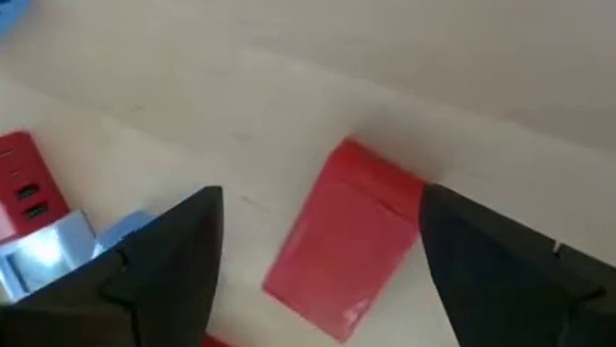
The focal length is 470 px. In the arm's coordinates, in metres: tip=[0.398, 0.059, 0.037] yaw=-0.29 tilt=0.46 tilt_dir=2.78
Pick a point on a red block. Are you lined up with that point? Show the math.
Red block: at (344, 239)
Spot straight below the gripper: (376, 148)
Offset right in the image ~ -0.006 m
Offset up in the image ~ -0.029 m
Image right, in the arm's axes = (cos(yaw), sin(yaw)) = (cos(-0.29), sin(-0.29)) = (0.958, -0.286)
Image up, in the arm's axes = (-sin(yaw), cos(yaw)) = (0.286, 0.958)
Move = offset right * image right + offset up * image up = -0.006 * (0.958, -0.286) + (-0.029) * (0.286, 0.958) = (-0.014, -0.026) m
New position = tip + move = (0.398, 0.059) + (-0.014, -0.026) = (0.384, 0.033) m
Length of the move = sqrt((-0.014)**2 + (-0.026)**2) = 0.030 m
Lined up (within 0.02 m)? 0.030 >= 0.02, so no
